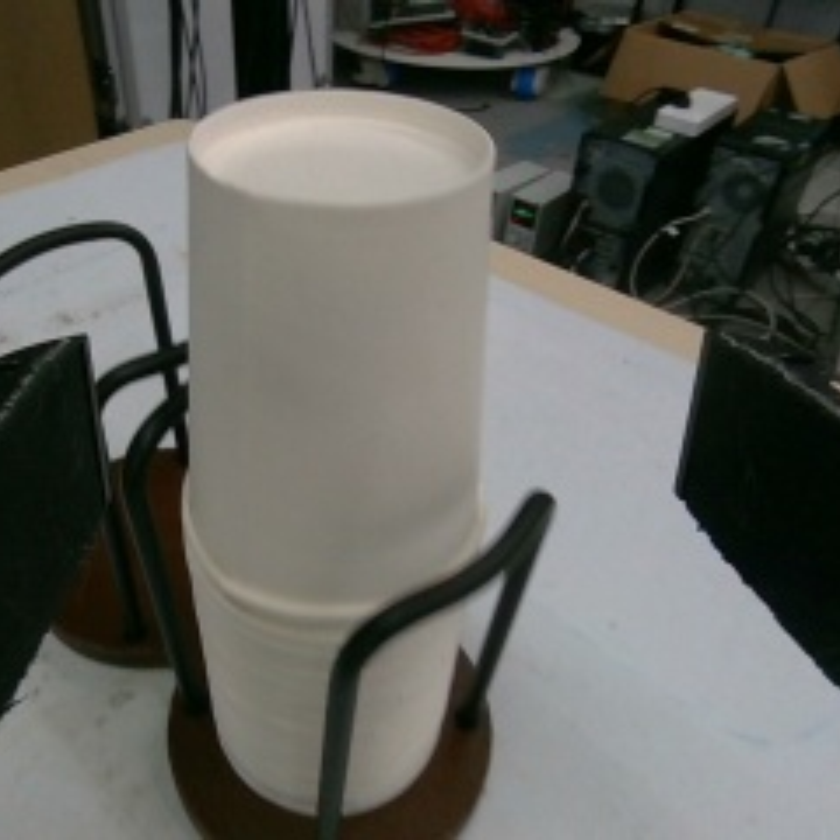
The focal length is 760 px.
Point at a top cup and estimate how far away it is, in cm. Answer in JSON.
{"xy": [341, 316], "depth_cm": 12.4}
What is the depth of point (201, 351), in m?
0.145
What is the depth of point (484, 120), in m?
2.745
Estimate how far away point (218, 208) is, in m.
0.122
